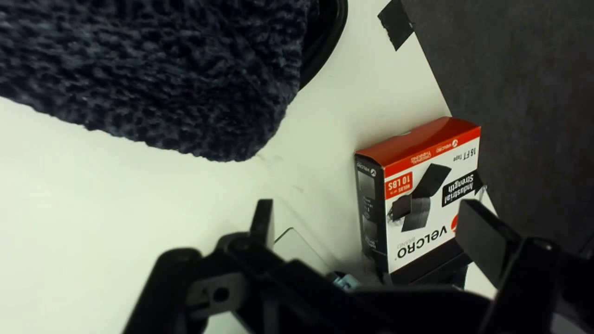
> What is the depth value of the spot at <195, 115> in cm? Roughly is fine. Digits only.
25
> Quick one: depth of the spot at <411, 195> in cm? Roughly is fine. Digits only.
42
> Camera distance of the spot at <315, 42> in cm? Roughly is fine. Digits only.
32
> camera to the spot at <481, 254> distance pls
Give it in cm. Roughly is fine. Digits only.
14
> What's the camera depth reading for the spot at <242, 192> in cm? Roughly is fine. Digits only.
38
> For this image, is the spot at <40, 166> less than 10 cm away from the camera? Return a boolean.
false
